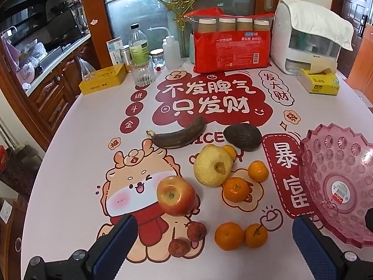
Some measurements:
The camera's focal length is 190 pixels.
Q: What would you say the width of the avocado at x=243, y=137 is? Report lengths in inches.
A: about 3.1 inches
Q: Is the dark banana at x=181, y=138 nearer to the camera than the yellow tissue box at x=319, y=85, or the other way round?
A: the dark banana
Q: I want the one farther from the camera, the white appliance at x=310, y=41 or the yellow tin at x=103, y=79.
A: the yellow tin
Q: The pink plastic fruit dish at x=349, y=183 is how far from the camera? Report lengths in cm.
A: about 33.8 centimetres
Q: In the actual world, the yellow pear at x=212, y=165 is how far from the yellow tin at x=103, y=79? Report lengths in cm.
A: about 55.9 centimetres
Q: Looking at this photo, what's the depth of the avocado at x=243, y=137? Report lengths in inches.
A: about 14.3 inches
